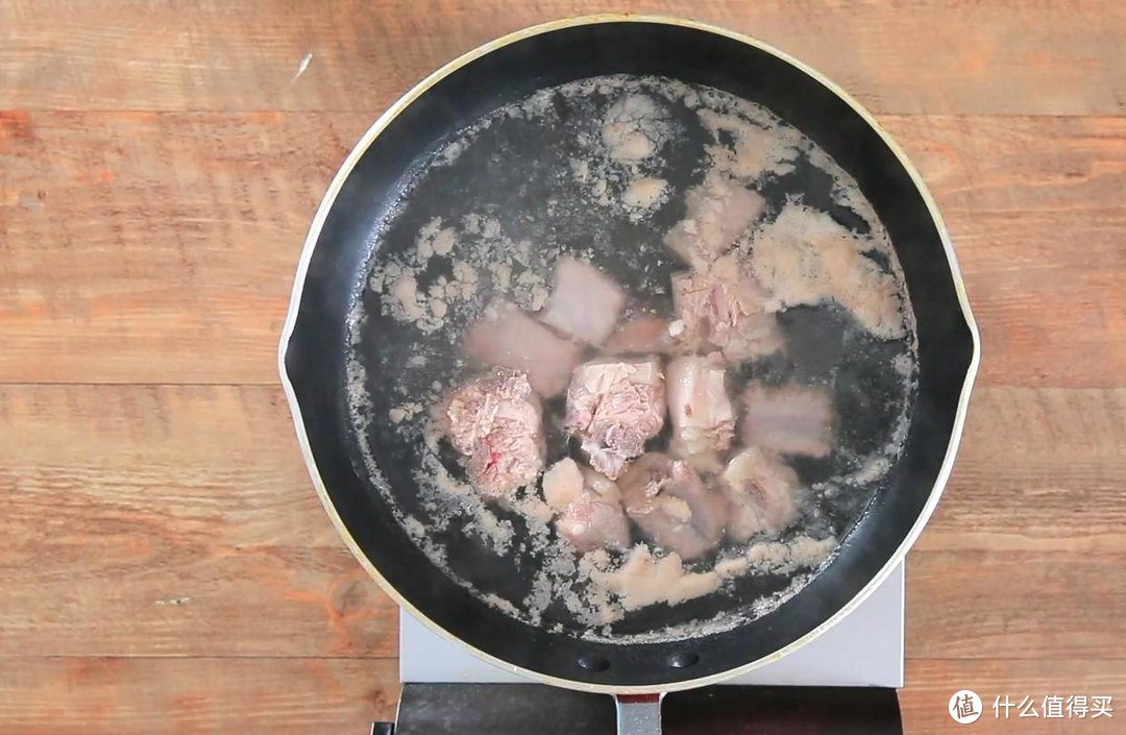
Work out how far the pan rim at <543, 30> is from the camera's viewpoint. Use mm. Roughly 530 mm from the viewpoint.
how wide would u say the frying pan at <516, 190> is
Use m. Maybe 0.280 m.
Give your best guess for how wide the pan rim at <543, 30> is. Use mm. Around 264 mm across.
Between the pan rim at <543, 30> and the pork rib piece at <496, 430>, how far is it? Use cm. About 16.2 cm apart.
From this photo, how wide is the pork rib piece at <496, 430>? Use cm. Probably around 3.9 cm.
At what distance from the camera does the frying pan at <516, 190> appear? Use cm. 57.4 cm.
